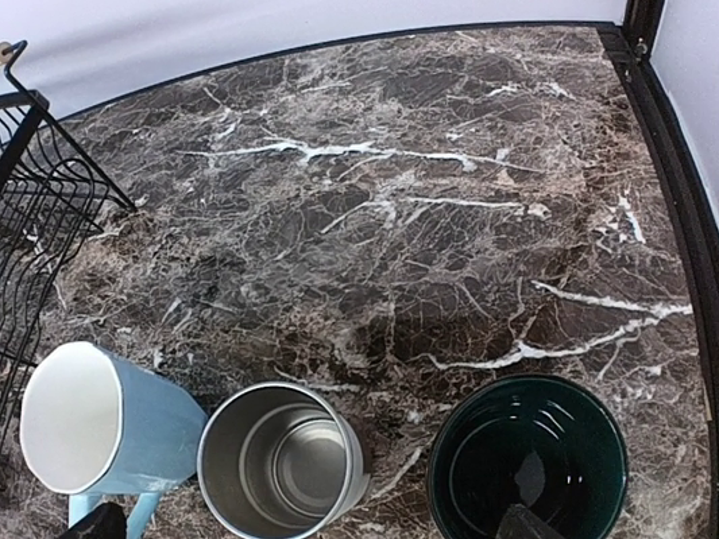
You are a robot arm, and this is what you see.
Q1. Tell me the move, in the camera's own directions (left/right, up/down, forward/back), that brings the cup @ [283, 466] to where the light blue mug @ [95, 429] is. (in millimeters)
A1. left by 119 mm, then up by 25 mm, then back by 20 mm

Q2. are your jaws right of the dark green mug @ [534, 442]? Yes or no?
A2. no

